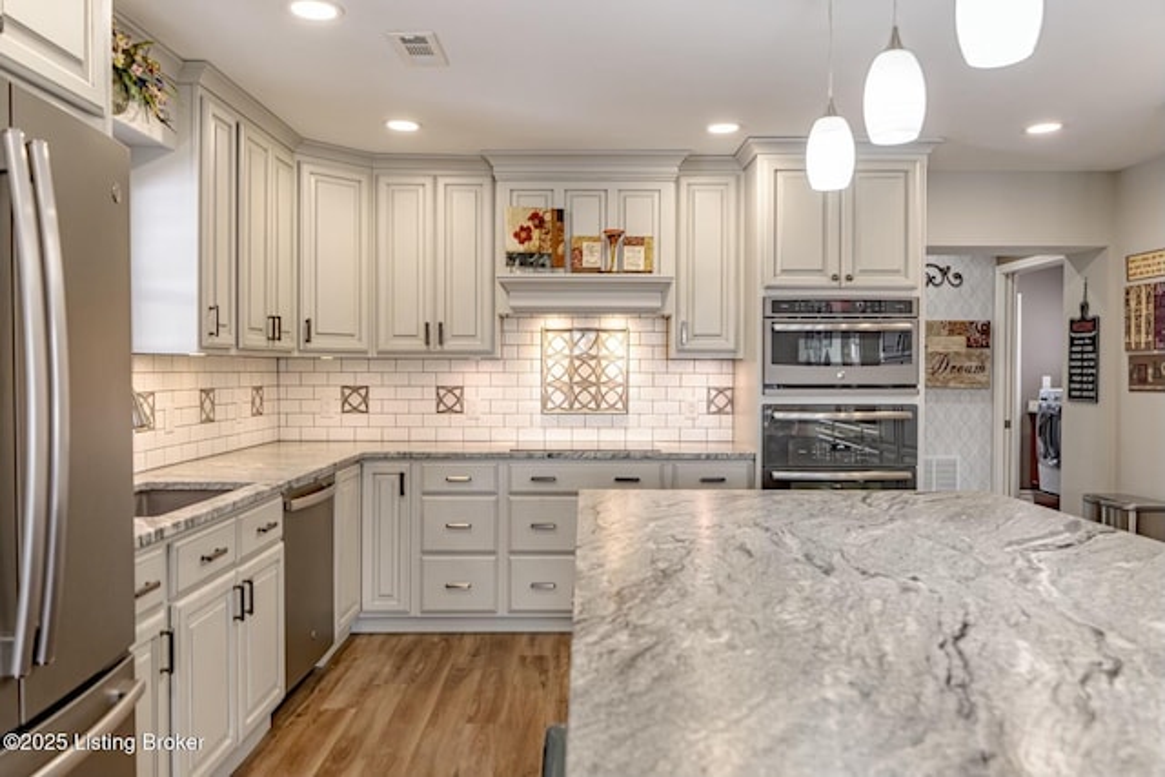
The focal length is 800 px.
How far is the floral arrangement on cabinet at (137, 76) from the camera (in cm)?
250.4
